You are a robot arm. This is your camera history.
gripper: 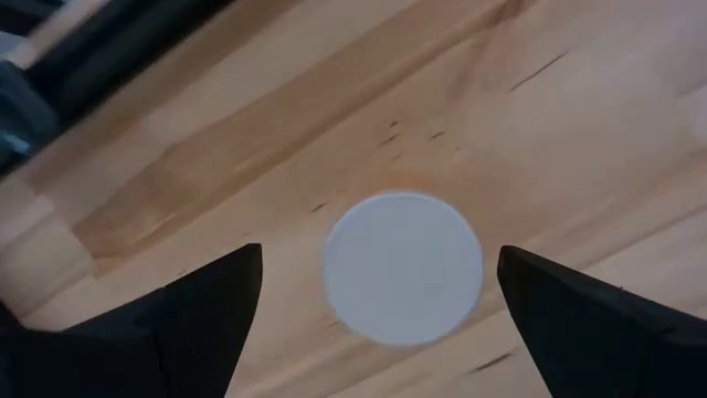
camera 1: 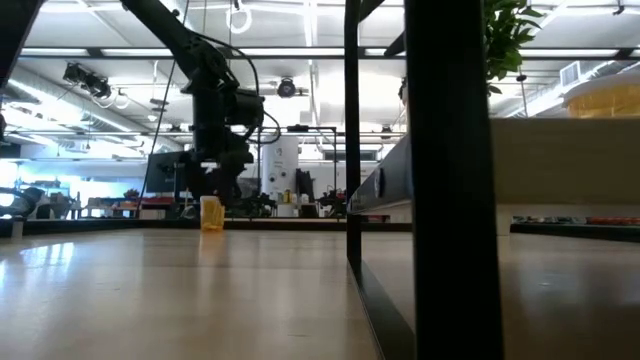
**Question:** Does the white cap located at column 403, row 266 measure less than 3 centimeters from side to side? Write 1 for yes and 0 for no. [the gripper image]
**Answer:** 0

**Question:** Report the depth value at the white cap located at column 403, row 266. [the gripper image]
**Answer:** ~9.8 centimeters

